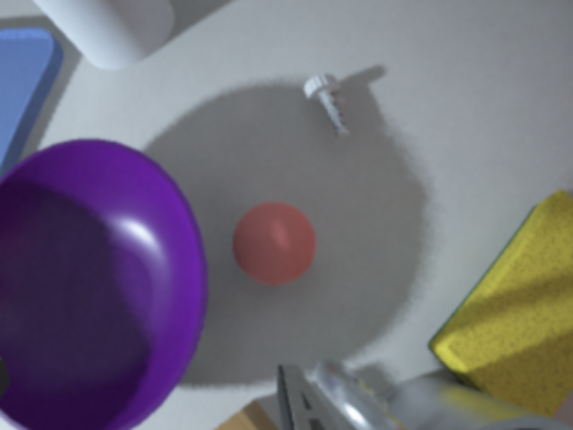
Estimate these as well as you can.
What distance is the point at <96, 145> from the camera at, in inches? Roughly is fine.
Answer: 8 inches.
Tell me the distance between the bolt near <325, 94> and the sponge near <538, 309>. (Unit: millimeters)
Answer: 154 millimeters.
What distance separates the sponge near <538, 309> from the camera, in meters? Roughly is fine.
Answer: 0.17 meters.
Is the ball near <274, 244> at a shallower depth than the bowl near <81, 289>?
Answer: Yes.
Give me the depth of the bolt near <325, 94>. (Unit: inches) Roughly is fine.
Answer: 9 inches.
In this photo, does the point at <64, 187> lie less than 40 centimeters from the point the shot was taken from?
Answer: Yes.
